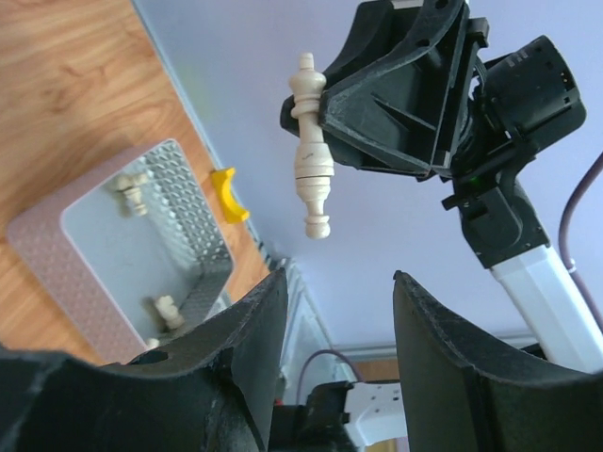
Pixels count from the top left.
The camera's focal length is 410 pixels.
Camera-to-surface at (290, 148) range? 65.4 cm
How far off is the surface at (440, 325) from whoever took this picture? 9.1 cm
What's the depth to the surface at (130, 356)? 35.9 cm
